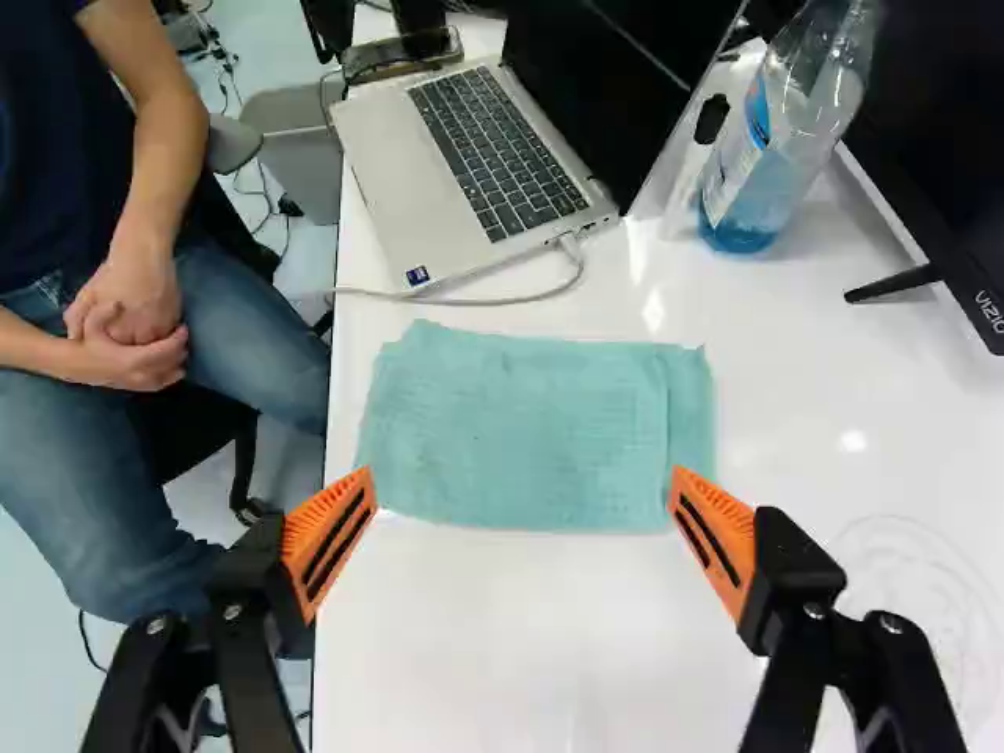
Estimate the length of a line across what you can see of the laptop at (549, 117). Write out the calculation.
Real size: about 32.2 cm
Opposite edges: (361, 191), (716, 53)
Apparent size = sqrt((716 - 361)^2 + (191 - 53)^2) = 381 px
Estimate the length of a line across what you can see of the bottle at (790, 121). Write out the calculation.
Real size: about 7.0 cm
Opposite edges: (745, 97), (835, 145)
Apparent size = sqrt((835 - 745)^2 + (145 - 97)^2) = 102 px
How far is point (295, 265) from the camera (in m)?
1.39
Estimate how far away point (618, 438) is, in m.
0.25
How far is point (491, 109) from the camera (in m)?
0.42
